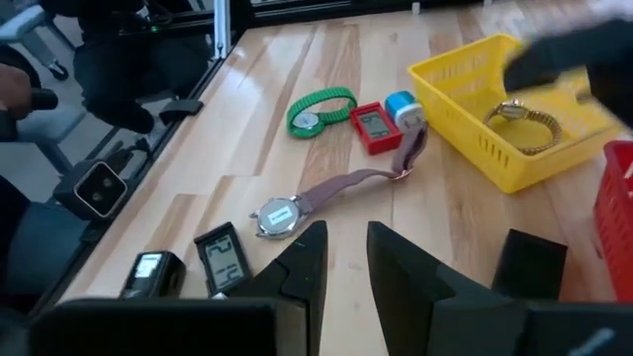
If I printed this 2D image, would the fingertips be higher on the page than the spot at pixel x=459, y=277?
Yes

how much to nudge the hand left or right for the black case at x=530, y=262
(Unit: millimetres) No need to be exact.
Right 127 millimetres

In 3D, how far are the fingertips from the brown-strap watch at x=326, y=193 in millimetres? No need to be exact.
Approx. 171 millimetres

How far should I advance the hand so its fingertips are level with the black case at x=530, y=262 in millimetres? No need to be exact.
Approx. 78 millimetres

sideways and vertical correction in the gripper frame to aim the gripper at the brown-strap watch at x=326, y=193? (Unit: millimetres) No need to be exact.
Left 3 millimetres; down 54 millimetres

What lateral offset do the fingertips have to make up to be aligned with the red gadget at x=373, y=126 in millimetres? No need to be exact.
Right 47 millimetres

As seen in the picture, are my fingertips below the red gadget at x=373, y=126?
Yes

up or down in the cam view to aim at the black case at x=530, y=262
Down

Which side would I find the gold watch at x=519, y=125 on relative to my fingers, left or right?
Right

